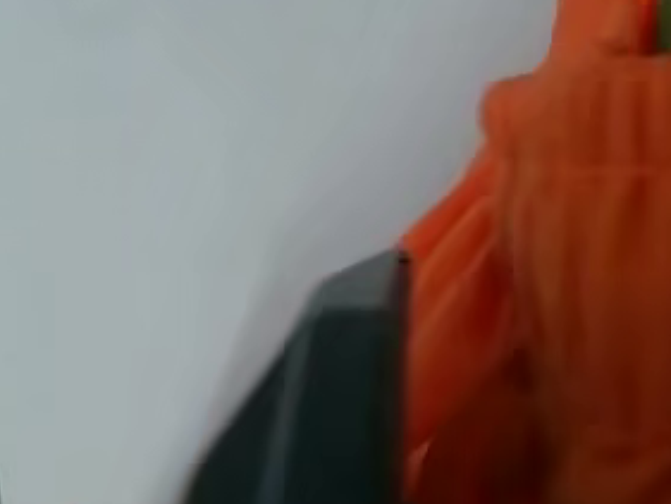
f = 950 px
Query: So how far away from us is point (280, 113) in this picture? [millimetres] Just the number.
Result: 279
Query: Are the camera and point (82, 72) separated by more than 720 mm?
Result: Nope
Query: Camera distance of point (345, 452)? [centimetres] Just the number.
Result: 6.3
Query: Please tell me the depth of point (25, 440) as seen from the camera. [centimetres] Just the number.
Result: 30.0
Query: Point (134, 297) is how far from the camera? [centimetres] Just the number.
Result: 29.2
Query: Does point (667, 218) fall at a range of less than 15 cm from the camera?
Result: Yep
